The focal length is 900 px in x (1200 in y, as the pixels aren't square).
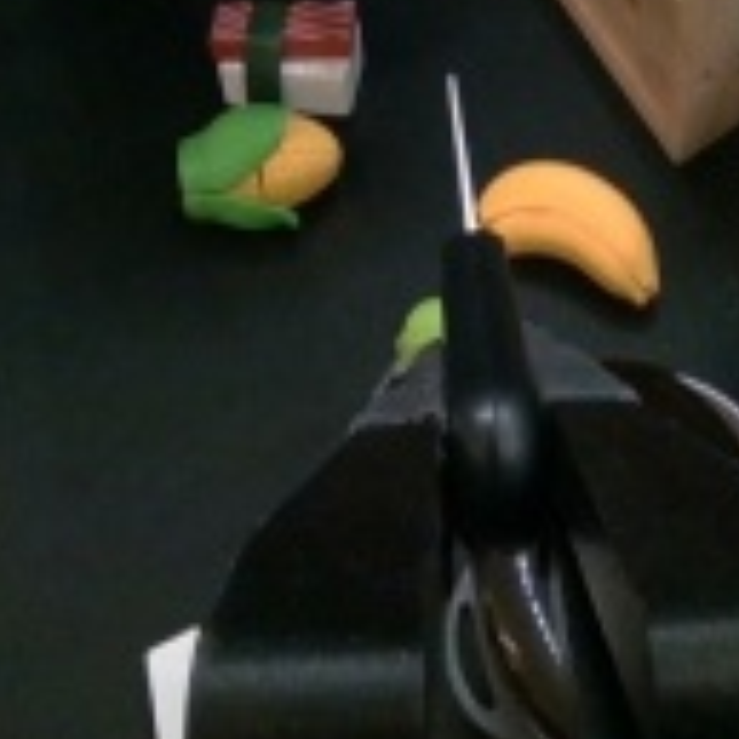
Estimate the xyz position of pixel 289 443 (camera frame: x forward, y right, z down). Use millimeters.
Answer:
(436, -37, 26)

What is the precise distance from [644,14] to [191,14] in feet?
0.939

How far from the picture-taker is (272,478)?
431 mm

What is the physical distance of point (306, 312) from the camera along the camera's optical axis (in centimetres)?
46.5

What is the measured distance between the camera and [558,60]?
1.670 ft

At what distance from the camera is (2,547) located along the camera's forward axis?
442 mm

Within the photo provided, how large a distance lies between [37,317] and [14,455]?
0.061 metres

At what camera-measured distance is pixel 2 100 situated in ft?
1.844

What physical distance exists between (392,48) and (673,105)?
172mm

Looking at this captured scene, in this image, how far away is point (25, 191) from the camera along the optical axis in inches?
20.82

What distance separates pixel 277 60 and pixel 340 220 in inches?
2.82

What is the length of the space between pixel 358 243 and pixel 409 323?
0.063 meters

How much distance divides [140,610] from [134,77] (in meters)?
0.256

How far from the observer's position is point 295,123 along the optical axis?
0.469 m

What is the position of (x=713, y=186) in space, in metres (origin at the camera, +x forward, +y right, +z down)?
(0.459, 0.182, -0.073)

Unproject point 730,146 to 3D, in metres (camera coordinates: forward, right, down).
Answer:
(0.466, 0.195, -0.090)

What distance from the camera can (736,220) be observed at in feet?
1.477

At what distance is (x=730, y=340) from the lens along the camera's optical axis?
1.395 ft
